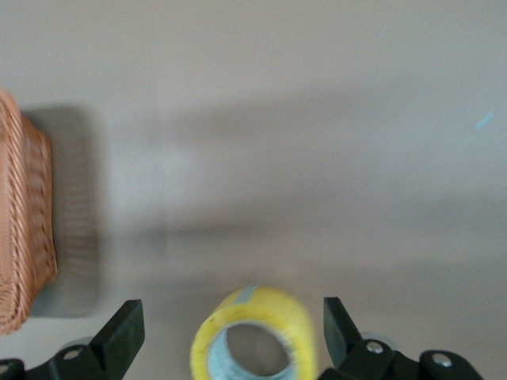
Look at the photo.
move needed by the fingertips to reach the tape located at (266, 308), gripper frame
2.1 cm to the right, 4.9 cm down, 8.7 cm forward.
